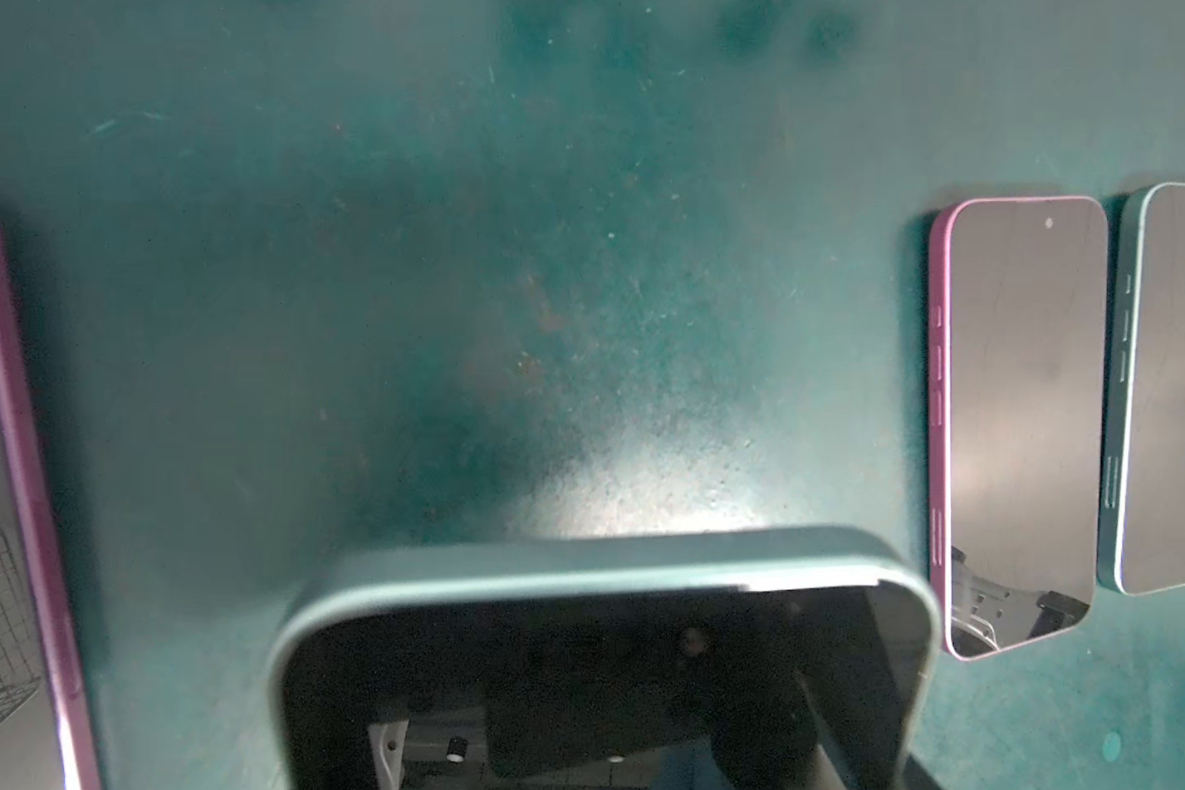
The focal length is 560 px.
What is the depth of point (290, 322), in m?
0.135
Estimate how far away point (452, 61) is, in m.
0.142
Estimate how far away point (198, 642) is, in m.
0.134
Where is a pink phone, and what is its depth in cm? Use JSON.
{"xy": [1016, 250], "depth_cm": 19.6}
